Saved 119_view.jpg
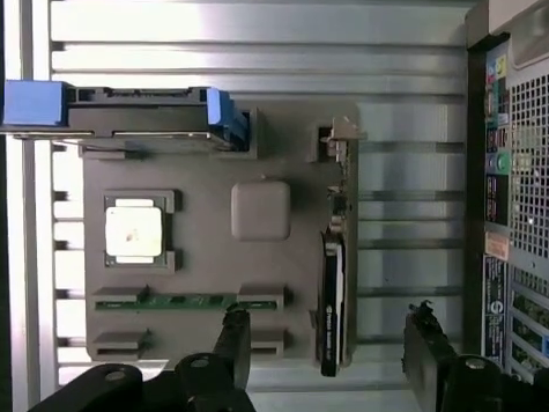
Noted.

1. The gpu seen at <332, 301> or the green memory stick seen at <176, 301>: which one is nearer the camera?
gpu
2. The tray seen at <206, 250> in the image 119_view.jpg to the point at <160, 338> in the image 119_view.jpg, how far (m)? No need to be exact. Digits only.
0.08
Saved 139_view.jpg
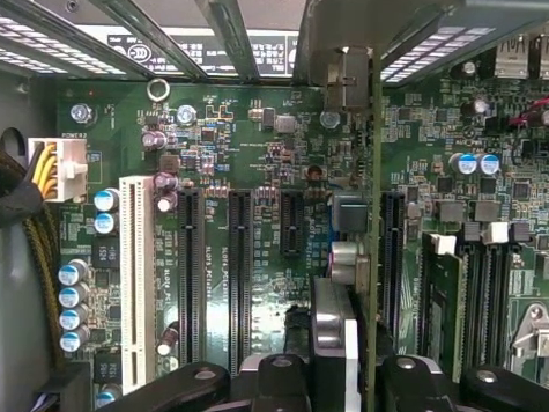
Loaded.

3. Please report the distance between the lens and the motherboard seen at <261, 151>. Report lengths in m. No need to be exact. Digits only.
0.19
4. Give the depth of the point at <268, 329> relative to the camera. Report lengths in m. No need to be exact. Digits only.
0.20
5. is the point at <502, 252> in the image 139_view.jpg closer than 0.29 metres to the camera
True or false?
True
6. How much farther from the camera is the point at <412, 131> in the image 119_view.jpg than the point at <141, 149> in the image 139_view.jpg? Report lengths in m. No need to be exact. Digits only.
0.18
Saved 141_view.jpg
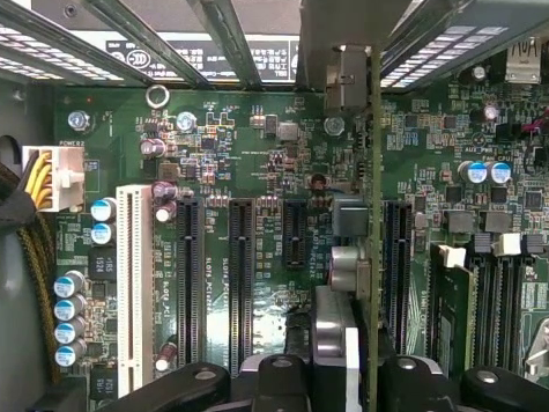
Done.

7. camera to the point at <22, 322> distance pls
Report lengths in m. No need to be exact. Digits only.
0.18
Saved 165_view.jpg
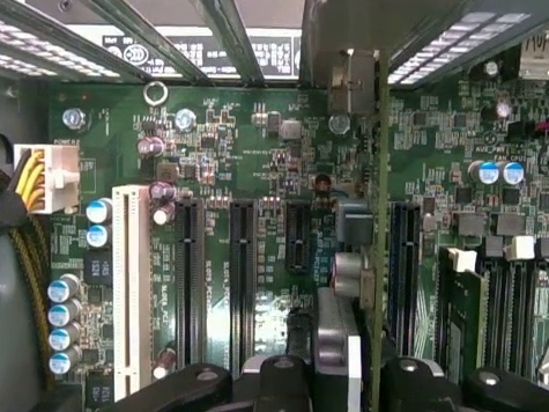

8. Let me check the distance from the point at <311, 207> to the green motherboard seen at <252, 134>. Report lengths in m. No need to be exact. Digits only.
0.04
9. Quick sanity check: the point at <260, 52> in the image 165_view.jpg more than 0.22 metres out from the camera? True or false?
False
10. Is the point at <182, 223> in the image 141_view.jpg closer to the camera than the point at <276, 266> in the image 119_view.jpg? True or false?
True
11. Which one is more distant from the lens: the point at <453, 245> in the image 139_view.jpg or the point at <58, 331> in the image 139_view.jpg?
point at <58, 331> in the image 139_view.jpg
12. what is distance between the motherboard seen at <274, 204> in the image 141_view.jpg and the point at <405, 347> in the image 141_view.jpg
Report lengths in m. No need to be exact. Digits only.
0.08
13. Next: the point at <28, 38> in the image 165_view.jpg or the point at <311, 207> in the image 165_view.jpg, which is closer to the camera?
point at <28, 38> in the image 165_view.jpg
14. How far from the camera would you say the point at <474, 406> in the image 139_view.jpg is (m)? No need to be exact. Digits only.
0.09
